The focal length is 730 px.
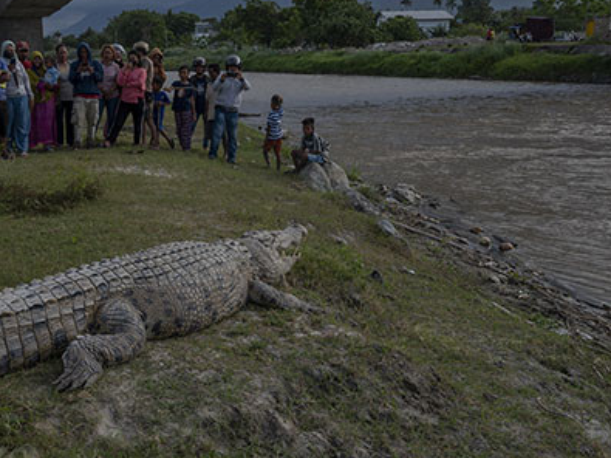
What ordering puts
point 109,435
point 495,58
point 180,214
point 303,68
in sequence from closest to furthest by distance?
1. point 109,435
2. point 180,214
3. point 495,58
4. point 303,68

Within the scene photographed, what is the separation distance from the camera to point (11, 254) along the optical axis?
5946 mm

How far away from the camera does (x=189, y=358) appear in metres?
4.49

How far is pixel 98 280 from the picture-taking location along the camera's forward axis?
4.54m

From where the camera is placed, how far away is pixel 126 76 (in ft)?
38.3

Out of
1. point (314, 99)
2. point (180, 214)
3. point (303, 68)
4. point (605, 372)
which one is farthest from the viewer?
point (303, 68)

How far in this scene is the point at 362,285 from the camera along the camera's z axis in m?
6.49

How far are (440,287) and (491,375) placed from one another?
2.05 m

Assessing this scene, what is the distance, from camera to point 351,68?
5411 centimetres

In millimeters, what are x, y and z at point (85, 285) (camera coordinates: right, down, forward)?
(-1376, 354, 4450)

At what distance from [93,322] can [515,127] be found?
68.1 feet

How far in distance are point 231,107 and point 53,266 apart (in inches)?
255

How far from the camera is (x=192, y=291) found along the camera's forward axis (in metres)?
4.85

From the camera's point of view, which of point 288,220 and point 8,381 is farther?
point 288,220

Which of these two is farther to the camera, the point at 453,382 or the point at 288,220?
the point at 288,220

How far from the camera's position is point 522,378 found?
533 cm

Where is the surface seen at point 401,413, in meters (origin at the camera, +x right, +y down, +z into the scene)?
(0.56, 1.10, 4.45)

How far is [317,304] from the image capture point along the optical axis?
19.2 ft

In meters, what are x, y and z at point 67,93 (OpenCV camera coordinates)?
(-3.92, -2.24, 11.70)

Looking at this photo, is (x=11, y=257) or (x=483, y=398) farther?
(x=11, y=257)

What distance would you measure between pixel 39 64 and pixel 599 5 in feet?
278

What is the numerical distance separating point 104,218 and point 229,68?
4918 millimetres

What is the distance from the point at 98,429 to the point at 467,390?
2.46 meters
